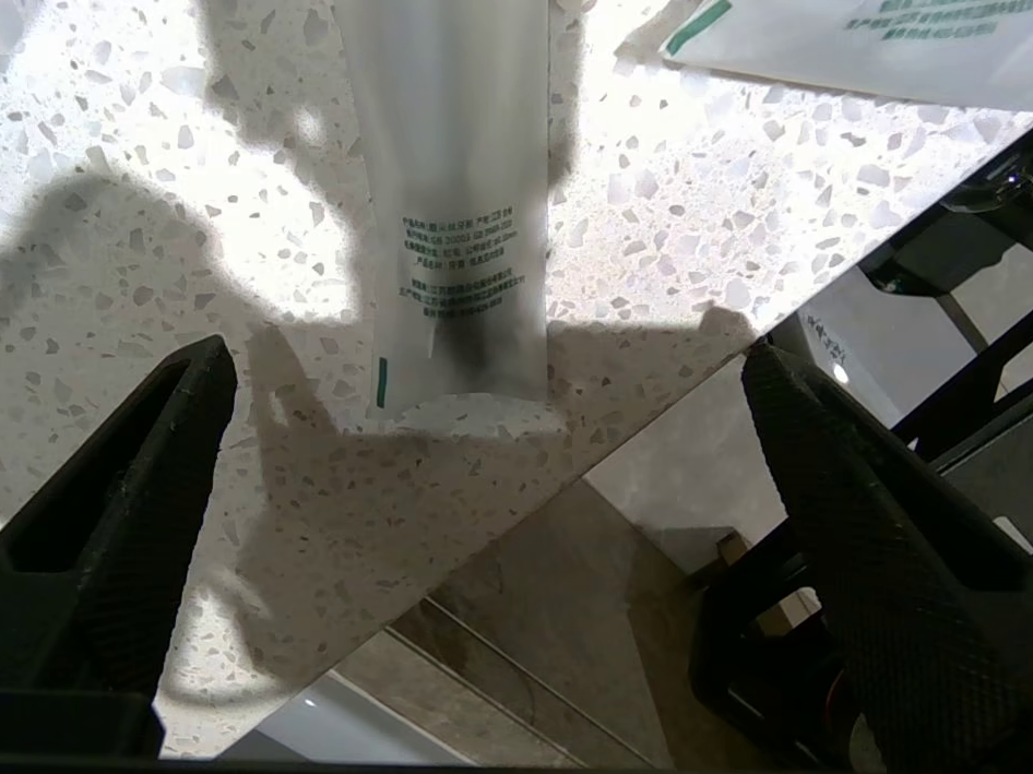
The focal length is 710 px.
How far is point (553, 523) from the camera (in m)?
0.973
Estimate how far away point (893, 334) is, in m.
0.806
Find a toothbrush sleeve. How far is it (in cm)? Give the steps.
Pixel: (454, 219)
Edges: (373, 212), (547, 212)
Span in pixels = 547 - 373 = 174 px
True span ≈ 3.1 cm
Distance from the camera = focal length × true span / span in pixels = 710 × 3.1 / 174 = 12.6 cm
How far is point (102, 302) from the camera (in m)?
0.143
